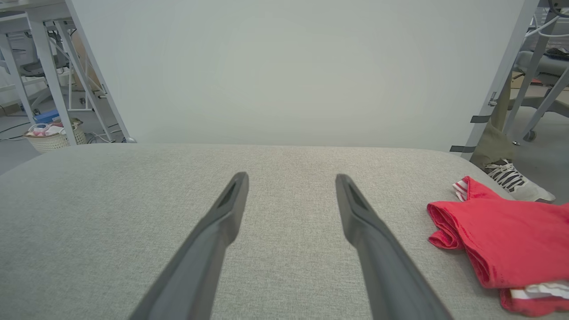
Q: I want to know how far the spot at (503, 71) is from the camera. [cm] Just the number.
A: 50.6
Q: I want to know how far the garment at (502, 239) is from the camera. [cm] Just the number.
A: 23.9
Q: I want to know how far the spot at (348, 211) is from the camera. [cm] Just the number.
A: 8.7
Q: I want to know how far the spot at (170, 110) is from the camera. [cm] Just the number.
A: 77.3
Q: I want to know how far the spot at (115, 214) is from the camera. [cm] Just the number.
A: 33.0
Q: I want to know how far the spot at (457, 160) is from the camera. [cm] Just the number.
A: 46.5
